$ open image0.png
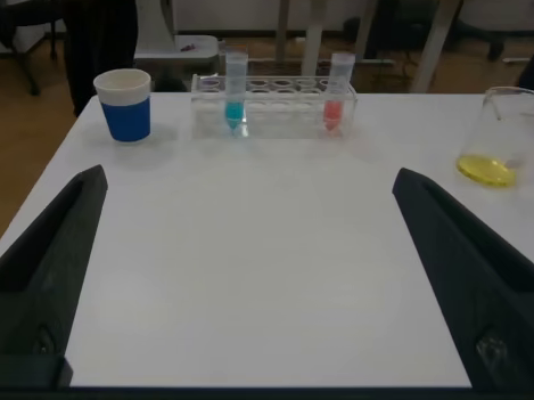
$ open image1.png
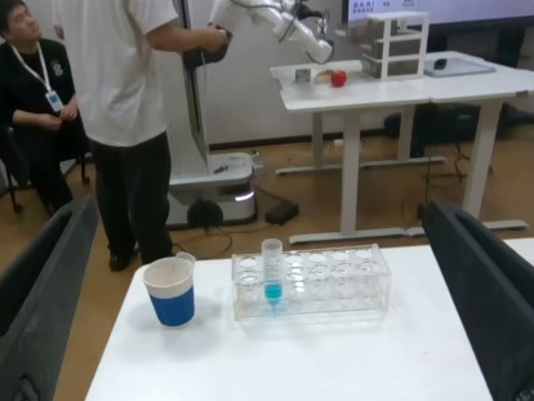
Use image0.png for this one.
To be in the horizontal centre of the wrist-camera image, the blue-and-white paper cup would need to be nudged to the right.
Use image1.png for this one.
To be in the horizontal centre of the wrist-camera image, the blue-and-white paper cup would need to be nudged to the right.
